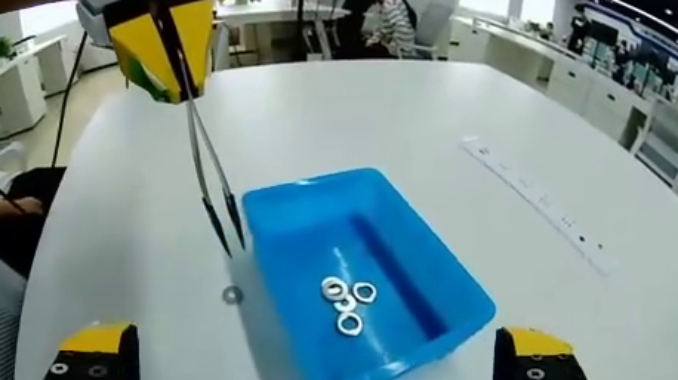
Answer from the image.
Q1. Looking at the blue container @ <342, 225>, how wide is it?
A1. 127 mm

Q2. Give the 3D distance separating the stray washer @ <366, 292> and the blue container @ <342, 225>.
A2. 74 mm

